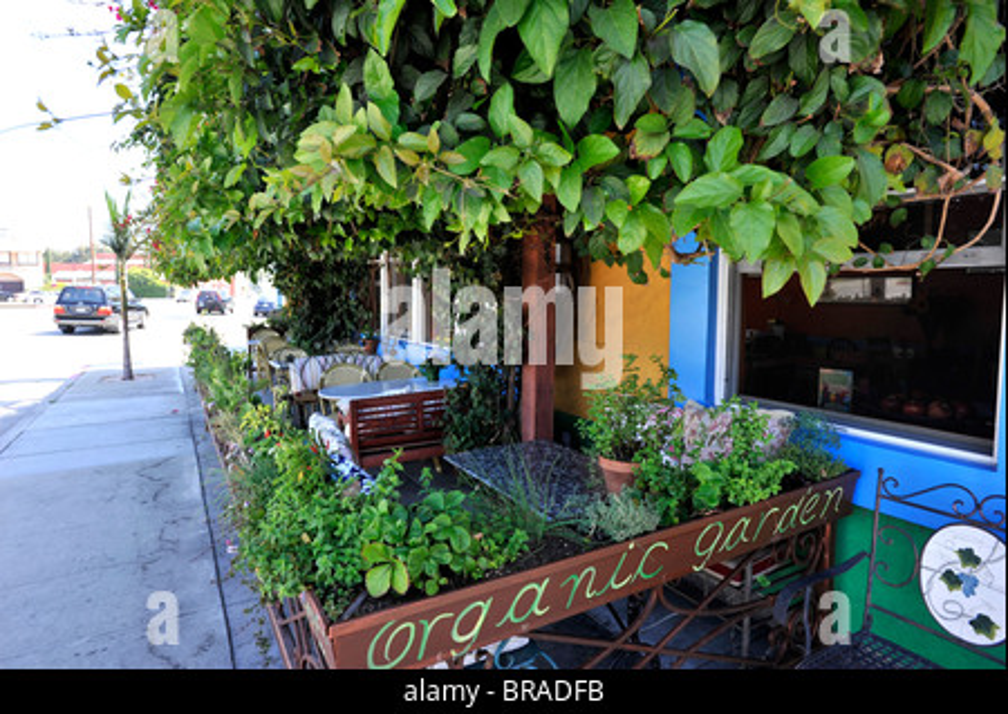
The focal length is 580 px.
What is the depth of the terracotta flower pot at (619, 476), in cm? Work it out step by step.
Opposite edges: (598, 464), (637, 464)
True size ≈ 15.6 cm
Size in pixels = 637 - 598 = 39 px
Depth = focal length · true size / size in pixels = 580 · 15.6 / 39 = 232.0 cm
